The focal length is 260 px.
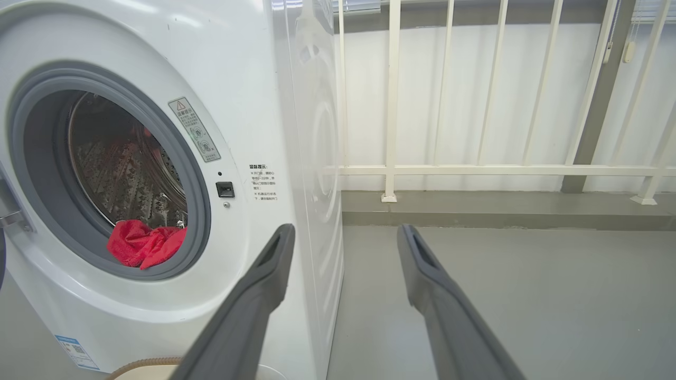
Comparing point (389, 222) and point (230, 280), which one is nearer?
point (230, 280)

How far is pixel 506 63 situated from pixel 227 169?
1.184 m

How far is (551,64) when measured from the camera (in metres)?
1.002

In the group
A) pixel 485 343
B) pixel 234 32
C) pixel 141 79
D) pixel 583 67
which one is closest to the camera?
pixel 485 343

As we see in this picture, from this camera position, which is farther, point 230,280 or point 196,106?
point 230,280

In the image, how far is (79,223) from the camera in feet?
1.503

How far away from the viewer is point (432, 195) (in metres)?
1.277

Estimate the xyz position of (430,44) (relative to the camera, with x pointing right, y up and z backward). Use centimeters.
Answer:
(35.8, 65.5, -101.9)

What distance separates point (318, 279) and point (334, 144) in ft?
1.002

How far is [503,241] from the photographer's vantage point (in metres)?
1.035

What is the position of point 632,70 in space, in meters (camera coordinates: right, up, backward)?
(1.157, 0.556, -0.972)

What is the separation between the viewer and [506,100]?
1.072m

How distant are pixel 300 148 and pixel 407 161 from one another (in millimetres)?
955

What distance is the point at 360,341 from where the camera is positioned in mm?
658

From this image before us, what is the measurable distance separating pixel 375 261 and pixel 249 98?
77.2 cm

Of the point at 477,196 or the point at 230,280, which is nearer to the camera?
the point at 230,280

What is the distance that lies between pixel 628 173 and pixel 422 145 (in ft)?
3.034

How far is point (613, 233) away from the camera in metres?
1.048

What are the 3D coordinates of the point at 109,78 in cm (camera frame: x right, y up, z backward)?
(-27.7, 16.1, -30.7)

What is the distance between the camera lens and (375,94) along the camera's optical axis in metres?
1.100

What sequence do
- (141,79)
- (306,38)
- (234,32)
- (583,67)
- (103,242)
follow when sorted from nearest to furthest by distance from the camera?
(234,32), (141,79), (306,38), (103,242), (583,67)

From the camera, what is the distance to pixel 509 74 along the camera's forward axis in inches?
40.68

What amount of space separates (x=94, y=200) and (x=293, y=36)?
51.9 centimetres
